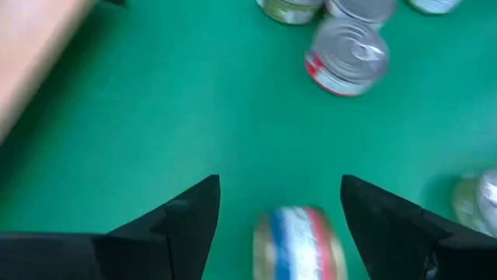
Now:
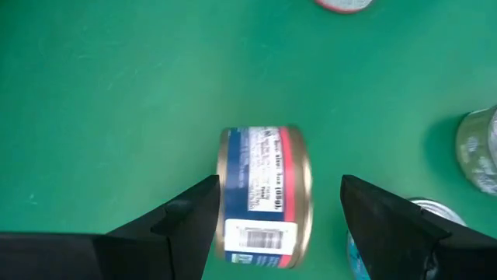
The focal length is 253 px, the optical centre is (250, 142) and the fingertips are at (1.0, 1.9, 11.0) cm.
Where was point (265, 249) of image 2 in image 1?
out of view
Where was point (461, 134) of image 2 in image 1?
[456, 197]
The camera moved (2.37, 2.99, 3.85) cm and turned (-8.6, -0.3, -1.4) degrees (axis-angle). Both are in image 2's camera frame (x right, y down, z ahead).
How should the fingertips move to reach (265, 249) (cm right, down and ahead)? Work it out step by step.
Match in image 1: out of view, so can't triangulate
Estimated depth ≈ 11.7 cm
Right of the camera = (x - centre x) × depth / focal length = (265 - 250) × 11.7 / 253 = 0.7 cm
Down from the camera = (y - centre y) × depth / focal length = (249 - 142) × 11.7 / 253 = 4.9 cm
From the fingertips = (right, down, depth) - fingertips = (0.7, 4.9, 11.7) - (1.0, 1.9, 11.0) = (-0.3, 3.0, 0.7) cm
Between the fingers? no
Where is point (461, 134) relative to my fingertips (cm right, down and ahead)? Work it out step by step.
Match in image 1: (456, 197)
Lens distortion: small
Without the rotation = (456, 197) rotated by (8.6, 0.3, 1.4) degrees = (453, 163)
Shift in y = 163 - 134 = 29 px
Pixels from centre = 163 - 142 = 21 px
Depth = (focal length × move down - pixels from centre × move ahead) / shift = (253 × 2.99 - 21 × 3.85) / 29 = (756.47 - 80.85) / 29 = 675.62 / 29 = 23.3 cm
Right of the camera ≈ 19.7 cm
Down from the camera ≈ -0.7 cm
From the fingertips = (right, down, depth) - fingertips = (19.7, -0.7, 23.3) - (1.0, 1.9, 11.0) = (18.7, -2.6, 12.3) cm
Between the fingers? no
